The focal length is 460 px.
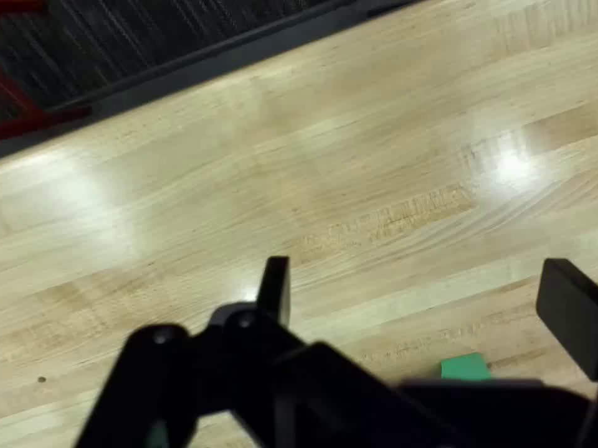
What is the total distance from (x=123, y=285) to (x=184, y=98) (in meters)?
0.160

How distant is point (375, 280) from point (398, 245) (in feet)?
0.119

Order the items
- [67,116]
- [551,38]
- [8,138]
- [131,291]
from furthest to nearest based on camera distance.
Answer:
[67,116], [8,138], [131,291], [551,38]

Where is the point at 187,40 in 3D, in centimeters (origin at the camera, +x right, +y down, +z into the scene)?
(-28.1, -46.7, 118.2)

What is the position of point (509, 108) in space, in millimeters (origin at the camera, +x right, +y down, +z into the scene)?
(152, -84, 320)

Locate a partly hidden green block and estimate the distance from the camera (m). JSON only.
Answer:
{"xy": [465, 368], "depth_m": 0.393}

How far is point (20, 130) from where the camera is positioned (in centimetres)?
108.8

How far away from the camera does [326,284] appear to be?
0.378m

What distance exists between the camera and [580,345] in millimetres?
129

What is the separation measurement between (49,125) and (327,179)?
1.058 meters

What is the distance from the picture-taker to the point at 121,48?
1197 mm

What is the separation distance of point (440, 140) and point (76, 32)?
1.154 meters

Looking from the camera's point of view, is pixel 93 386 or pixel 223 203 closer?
pixel 223 203

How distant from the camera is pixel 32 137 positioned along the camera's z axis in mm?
1154

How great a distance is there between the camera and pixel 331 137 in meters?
0.330

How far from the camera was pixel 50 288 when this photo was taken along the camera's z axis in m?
0.382

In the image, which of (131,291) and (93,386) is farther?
(93,386)

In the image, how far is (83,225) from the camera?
36.0 centimetres
